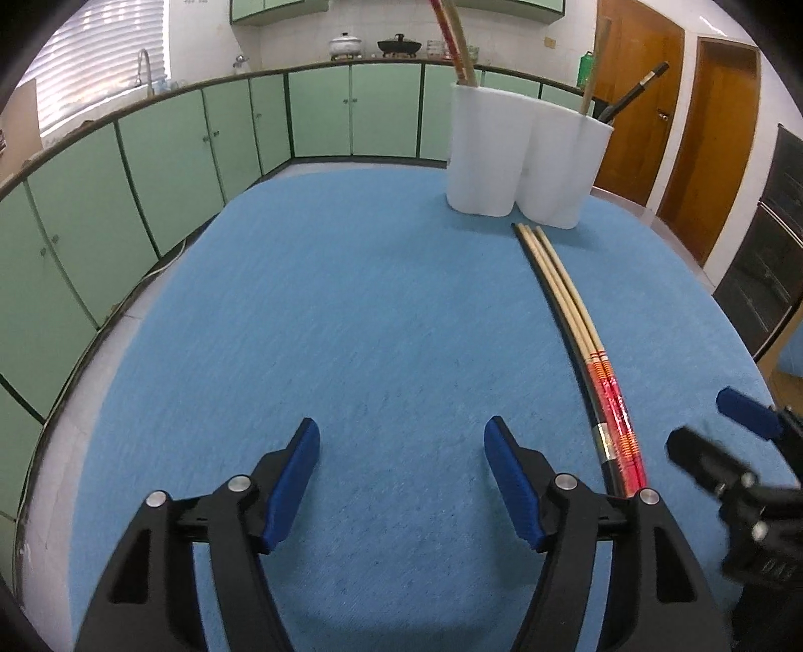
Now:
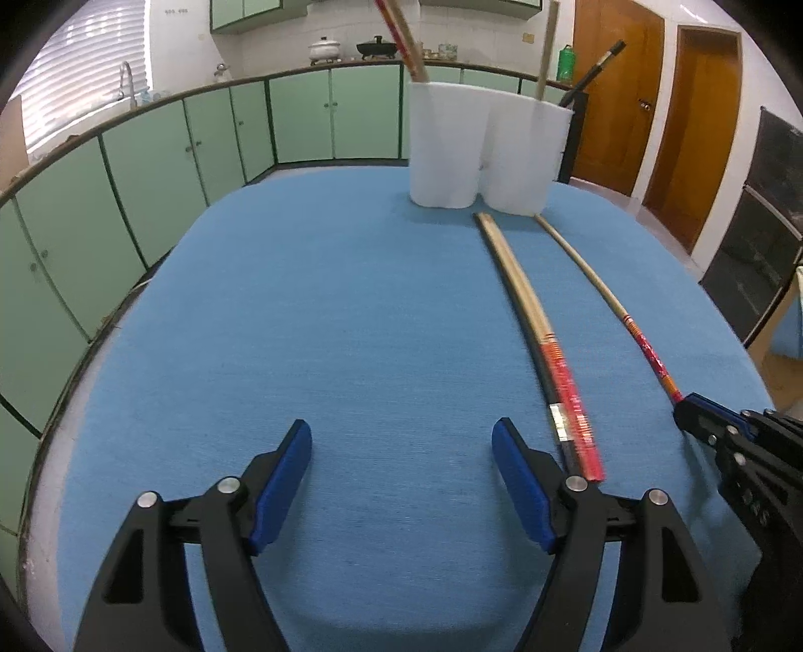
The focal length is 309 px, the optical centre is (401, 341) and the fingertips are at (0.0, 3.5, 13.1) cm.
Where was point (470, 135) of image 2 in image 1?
[512, 144]
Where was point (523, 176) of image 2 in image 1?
[561, 189]
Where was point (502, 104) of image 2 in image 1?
[546, 115]
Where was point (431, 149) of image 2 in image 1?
[473, 156]
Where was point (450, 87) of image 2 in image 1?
[497, 94]
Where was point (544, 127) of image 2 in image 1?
[585, 141]
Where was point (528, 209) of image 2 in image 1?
[564, 222]
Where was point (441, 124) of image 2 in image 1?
[485, 131]
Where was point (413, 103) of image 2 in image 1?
[456, 107]
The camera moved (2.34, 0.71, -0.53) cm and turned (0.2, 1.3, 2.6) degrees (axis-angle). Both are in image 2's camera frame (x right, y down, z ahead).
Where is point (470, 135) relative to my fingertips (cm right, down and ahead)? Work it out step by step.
Same point in image 1: (512, 144)
Lens distortion: too large to triangulate
Depth ~ 21.6 cm
Right of the camera ~ 5.8 cm
Down from the camera ~ -17.6 cm
From the fingertips = (right, down, depth) - fingertips = (5.8, -17.6, 21.6) - (0.0, 3.5, 13.1) = (5.8, -21.1, 8.5) cm
Is that point where the fingertips would close? no
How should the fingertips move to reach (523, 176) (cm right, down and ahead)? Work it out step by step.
Same point in image 1: (561, 189)
Lens distortion: too large to triangulate
Depth ~ 24.3 cm
Right of the camera ~ 11.4 cm
Down from the camera ~ -15.5 cm
From the fingertips = (right, down, depth) - fingertips = (11.4, -15.5, 24.3) - (0.0, 3.5, 13.1) = (11.4, -19.0, 11.2) cm
Is that point where the fingertips would close? no
